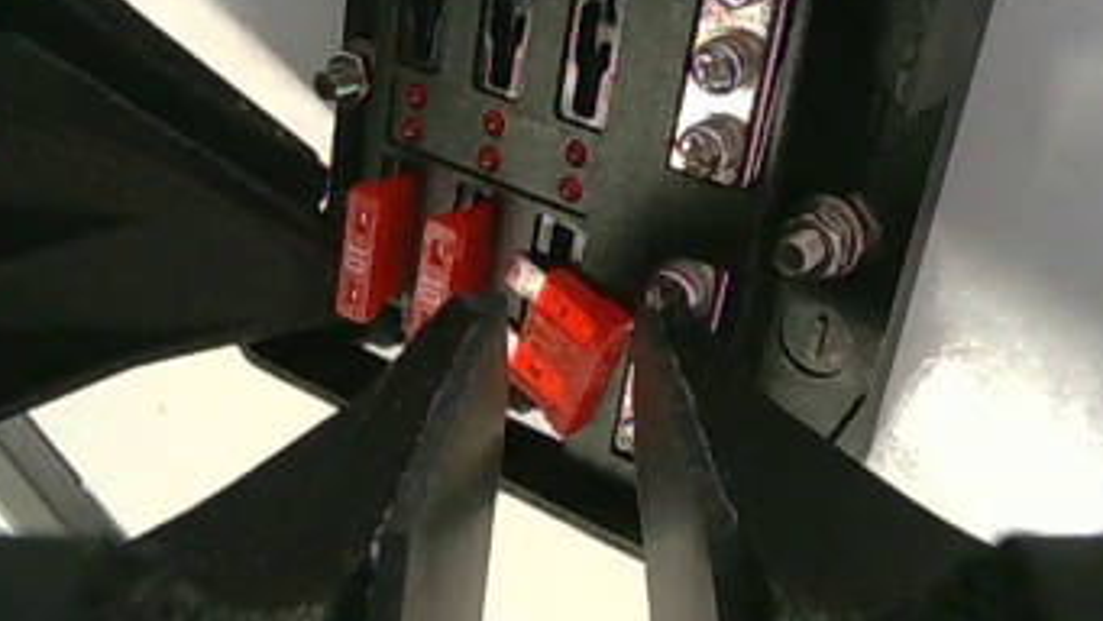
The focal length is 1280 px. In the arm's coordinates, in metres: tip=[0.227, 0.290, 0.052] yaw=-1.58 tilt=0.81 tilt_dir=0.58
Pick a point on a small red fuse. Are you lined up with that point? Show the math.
Small red fuse: pixel (457, 260)
Going straight down, the gripper lands at: (572, 308)
Error right in the image ≈ -0.017 m
Error up in the image ≈ 0.004 m
Image right, in the arm's axes = (cos(yaw), sin(yaw)) = (cos(-1.58), sin(-1.58)) = (-0.009, -1.000)
Image up, in the arm's axes = (-sin(yaw), cos(yaw)) = (1.000, -0.009)
Move = error right × image right + error up × image up = -0.017 × (-0.009, -1.000) + 0.004 × (1.000, -0.009) = (0.004, 0.017) m
New position = tip + move = (0.227, 0.290) + (0.004, 0.017) = (0.231, 0.307) m
Length of the move = √(0.004² + 0.017²) = 0.017 m
Lined up (within 0.02 m)? 0.017 < 0.02, so yes
